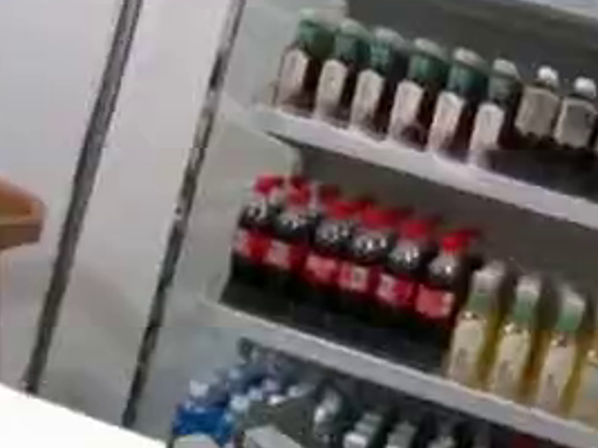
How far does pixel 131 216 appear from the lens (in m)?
2.103

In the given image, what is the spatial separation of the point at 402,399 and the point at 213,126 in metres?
0.652

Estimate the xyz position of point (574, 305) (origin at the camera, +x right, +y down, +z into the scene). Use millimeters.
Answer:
(461, 137, 1183)

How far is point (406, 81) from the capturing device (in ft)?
4.240

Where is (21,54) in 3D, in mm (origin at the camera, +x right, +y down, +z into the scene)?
(-738, -459, 2233)

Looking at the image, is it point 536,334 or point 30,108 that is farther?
point 30,108

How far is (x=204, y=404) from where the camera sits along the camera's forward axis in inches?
54.85

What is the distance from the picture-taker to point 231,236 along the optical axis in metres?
1.488

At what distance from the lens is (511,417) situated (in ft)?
3.843

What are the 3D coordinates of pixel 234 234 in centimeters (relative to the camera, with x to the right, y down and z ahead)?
(-11.7, 2.0, 148.4)

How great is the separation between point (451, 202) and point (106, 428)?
1.113 metres

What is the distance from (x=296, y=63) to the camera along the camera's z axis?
53.57 inches

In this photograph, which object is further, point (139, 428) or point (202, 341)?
point (202, 341)

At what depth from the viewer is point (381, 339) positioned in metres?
1.308

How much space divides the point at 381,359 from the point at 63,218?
1.219 metres

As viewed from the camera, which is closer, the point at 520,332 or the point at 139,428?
the point at 520,332

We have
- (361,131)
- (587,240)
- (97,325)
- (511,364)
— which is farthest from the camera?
(97,325)

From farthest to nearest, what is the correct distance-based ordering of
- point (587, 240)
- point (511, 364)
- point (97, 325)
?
point (97, 325) → point (587, 240) → point (511, 364)

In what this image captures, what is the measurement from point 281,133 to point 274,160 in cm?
40.0

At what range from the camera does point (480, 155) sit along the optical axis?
1.256m

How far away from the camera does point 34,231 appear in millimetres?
1693

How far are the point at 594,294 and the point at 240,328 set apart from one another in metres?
0.630

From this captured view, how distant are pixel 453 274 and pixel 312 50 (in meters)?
0.473
